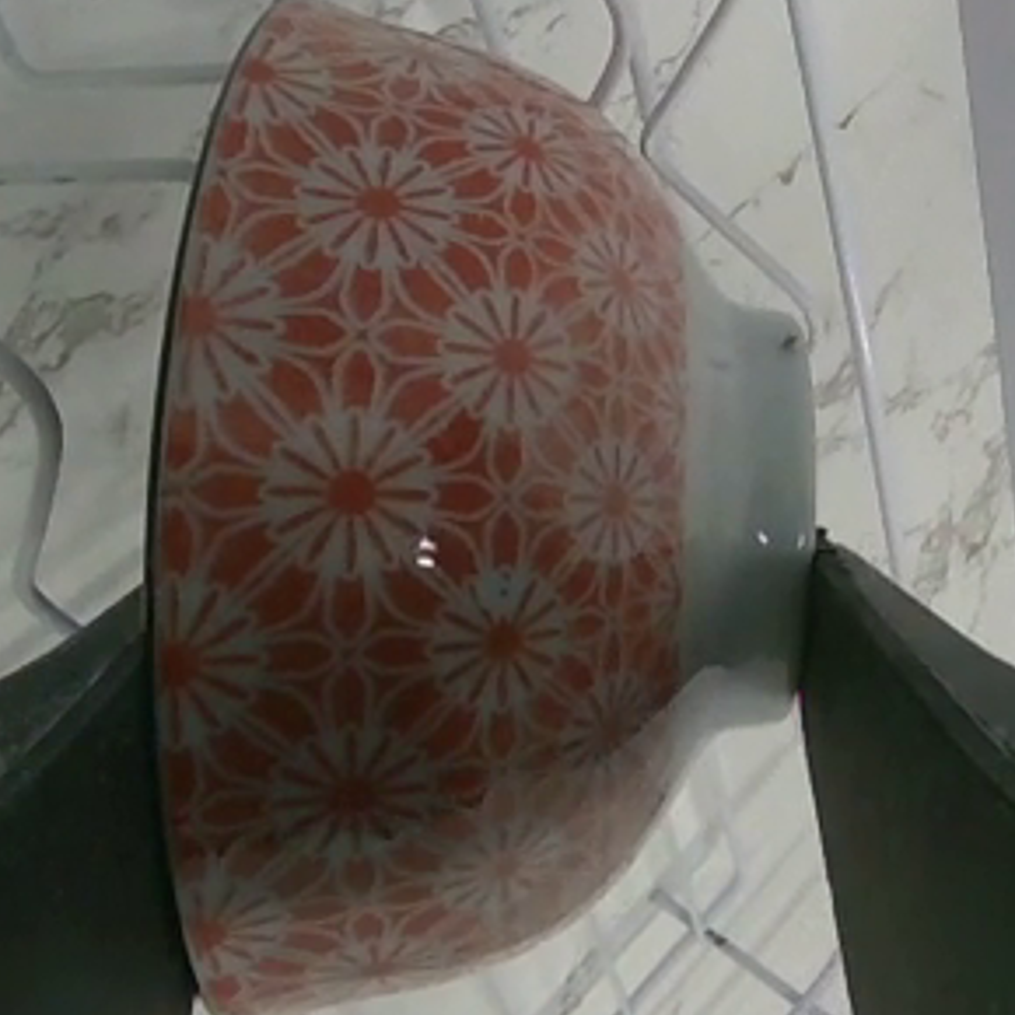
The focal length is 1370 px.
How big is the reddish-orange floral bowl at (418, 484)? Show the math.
Real size: about 8.8 cm
Edge pixels: (481, 54), (481, 964)
Size in the image = 964 - 54 = 910 px
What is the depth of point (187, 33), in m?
0.228
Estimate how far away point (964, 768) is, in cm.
8.9
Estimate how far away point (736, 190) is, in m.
0.336
